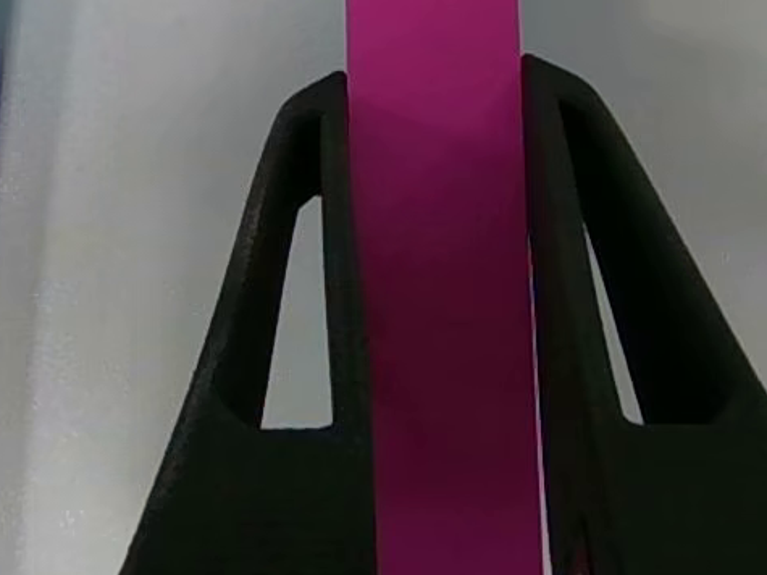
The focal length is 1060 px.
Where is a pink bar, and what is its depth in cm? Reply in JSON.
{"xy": [441, 120], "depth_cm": 12.0}
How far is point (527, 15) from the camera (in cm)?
13.8
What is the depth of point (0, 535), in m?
0.143
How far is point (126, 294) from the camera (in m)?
0.142
